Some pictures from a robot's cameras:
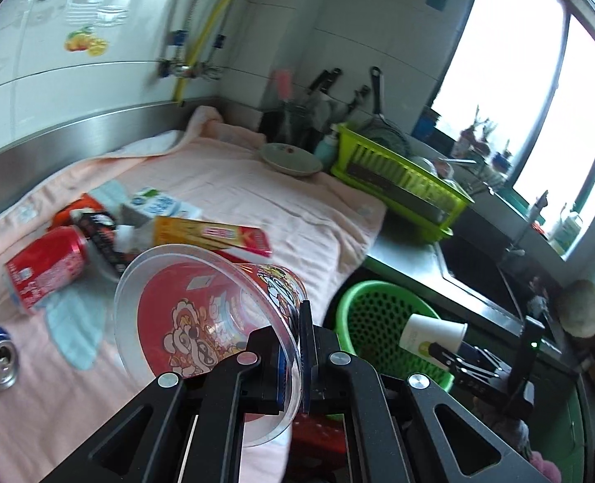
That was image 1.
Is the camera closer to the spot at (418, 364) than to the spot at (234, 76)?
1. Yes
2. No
1
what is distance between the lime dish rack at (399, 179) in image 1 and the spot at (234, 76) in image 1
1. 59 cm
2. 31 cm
1
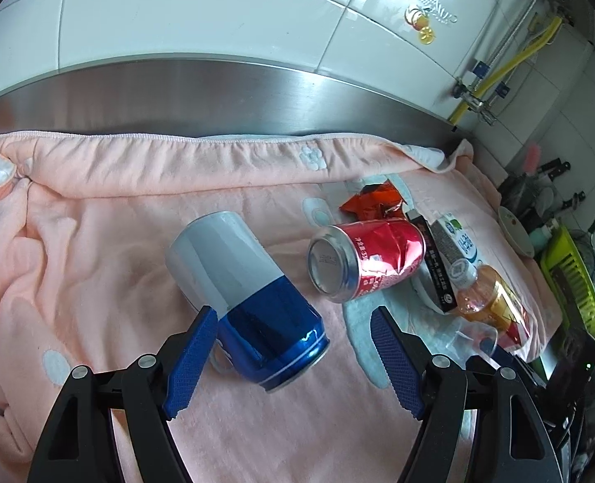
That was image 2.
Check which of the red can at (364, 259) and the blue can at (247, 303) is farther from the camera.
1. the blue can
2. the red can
2
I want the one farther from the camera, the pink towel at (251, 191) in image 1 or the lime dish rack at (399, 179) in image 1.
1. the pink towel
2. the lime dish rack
2
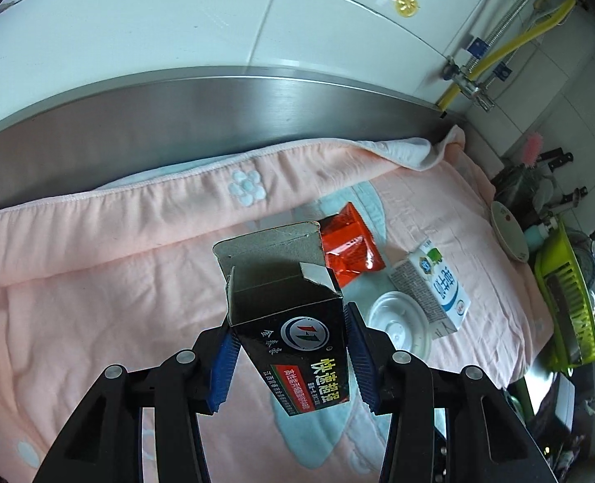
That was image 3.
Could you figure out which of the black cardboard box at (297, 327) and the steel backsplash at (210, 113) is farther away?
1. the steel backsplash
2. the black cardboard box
1
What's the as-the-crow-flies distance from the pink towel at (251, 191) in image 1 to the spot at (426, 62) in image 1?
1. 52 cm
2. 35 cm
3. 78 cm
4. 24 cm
3
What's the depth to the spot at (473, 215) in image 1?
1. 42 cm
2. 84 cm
2
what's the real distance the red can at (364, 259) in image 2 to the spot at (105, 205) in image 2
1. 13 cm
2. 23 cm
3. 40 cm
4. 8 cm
2
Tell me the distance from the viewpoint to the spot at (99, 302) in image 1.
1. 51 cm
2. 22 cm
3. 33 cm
2
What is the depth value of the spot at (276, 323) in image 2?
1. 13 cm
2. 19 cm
1
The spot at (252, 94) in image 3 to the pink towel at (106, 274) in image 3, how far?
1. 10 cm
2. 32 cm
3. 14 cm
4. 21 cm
4
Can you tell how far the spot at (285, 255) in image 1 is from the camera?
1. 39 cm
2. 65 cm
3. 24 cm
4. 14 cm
1
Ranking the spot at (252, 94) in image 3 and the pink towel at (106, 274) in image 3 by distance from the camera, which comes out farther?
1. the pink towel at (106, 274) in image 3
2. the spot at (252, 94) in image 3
2
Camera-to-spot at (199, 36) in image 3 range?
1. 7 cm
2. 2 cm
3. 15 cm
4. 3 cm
3
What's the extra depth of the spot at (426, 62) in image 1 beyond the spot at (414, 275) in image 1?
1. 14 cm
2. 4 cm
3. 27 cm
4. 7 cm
1
